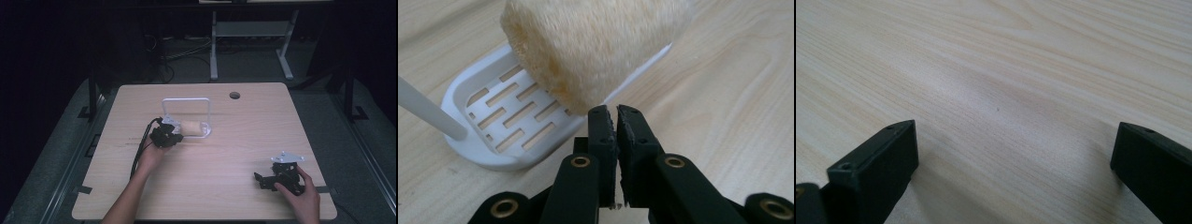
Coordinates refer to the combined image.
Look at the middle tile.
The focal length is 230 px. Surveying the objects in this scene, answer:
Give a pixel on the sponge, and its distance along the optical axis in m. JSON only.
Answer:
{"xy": [596, 41], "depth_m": 0.102}

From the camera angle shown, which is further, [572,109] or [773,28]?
[773,28]

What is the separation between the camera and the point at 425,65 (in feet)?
0.491

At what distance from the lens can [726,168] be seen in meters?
0.136

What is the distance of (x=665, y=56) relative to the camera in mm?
165

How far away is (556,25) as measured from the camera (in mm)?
96

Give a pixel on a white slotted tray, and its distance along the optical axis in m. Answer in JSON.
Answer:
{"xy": [474, 145], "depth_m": 0.116}

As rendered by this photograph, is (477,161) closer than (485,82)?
Yes

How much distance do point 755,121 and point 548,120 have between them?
0.427 ft

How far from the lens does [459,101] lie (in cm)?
13.2

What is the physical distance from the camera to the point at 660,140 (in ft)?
0.459

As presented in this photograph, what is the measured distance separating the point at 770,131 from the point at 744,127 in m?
0.017

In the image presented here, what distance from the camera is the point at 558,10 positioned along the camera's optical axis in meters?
0.097

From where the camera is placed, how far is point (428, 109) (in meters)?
0.089

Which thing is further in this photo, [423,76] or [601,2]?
[423,76]

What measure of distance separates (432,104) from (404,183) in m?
0.061

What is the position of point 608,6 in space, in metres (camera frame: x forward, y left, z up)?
(0.102, -0.006, 0.046)

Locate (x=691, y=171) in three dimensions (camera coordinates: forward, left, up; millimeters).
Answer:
(66, -27, -17)

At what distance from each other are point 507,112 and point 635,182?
93 mm
